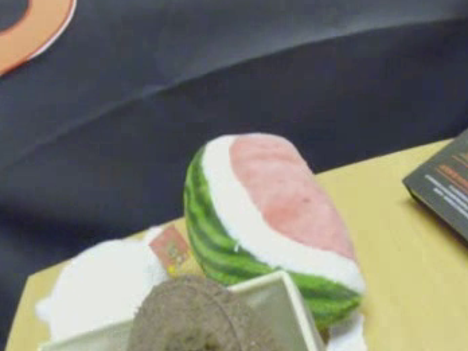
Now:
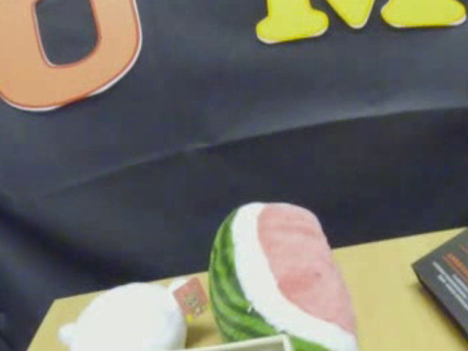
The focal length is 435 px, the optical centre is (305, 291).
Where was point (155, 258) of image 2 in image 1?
[124, 213]
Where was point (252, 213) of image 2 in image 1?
[222, 146]
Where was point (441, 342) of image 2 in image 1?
[448, 259]
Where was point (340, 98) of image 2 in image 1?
[297, 22]
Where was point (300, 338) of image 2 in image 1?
[298, 272]
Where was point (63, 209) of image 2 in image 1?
[21, 179]
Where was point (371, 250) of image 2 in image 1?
[356, 171]
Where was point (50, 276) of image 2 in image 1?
[19, 252]
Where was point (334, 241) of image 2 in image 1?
[315, 166]
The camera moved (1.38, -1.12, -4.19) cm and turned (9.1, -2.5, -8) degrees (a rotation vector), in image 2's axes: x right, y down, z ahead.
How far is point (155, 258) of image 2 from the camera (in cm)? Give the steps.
In image 1: (124, 213)
Lens distortion: too large to triangulate
Depth ≈ 79.3 cm
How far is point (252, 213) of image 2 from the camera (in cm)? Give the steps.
In image 1: (222, 146)
Lens distortion: too large to triangulate
Depth ≈ 51.7 cm
